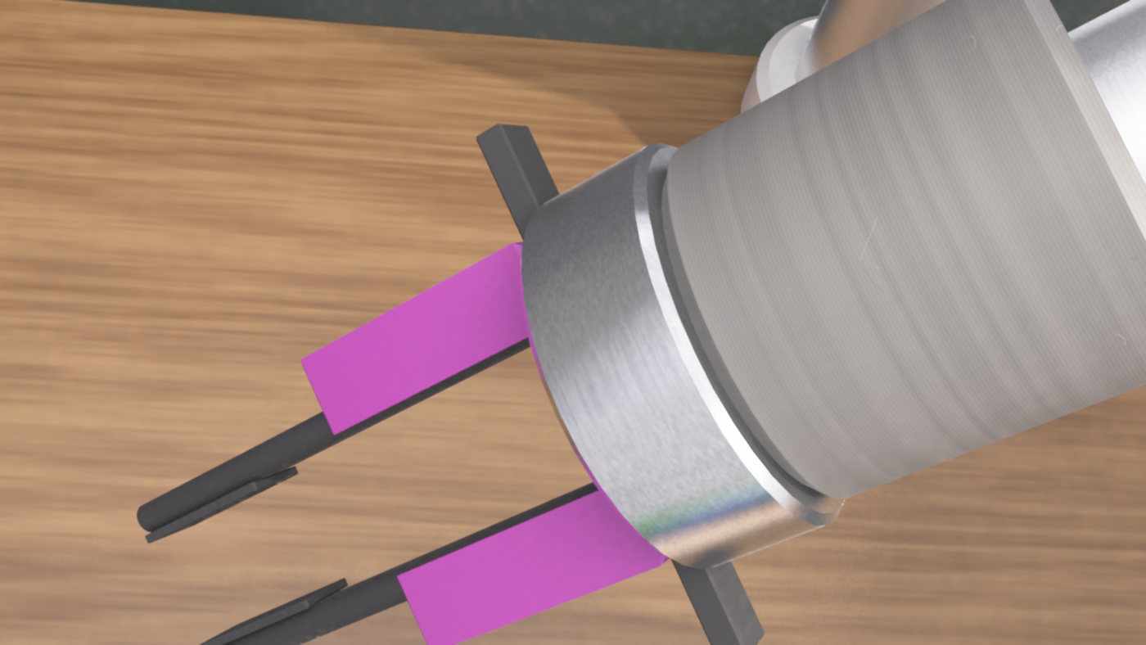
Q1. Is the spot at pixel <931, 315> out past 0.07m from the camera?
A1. yep

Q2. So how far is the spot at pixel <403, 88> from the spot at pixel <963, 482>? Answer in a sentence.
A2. The estimated distance from the spot at pixel <963, 482> to the spot at pixel <403, 88> is 0.270m.

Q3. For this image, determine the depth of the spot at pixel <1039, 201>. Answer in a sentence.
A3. The depth of the spot at pixel <1039, 201> is 0.154m.

